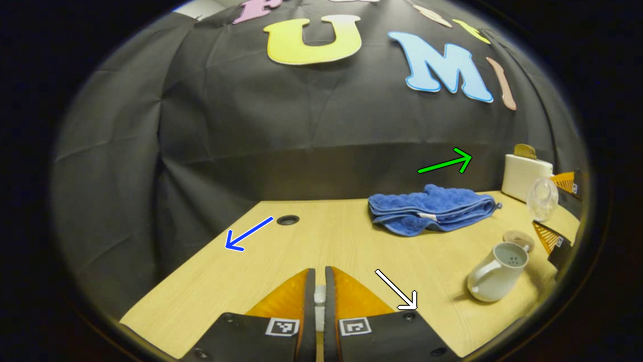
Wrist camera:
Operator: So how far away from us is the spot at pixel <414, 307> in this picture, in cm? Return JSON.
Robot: {"answer_cm": 14.4}
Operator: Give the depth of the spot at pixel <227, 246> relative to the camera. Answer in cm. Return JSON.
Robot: {"answer_cm": 30.1}
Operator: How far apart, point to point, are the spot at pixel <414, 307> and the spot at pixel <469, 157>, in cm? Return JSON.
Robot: {"answer_cm": 55.9}
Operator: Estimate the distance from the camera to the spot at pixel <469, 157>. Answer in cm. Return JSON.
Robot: {"answer_cm": 45.0}
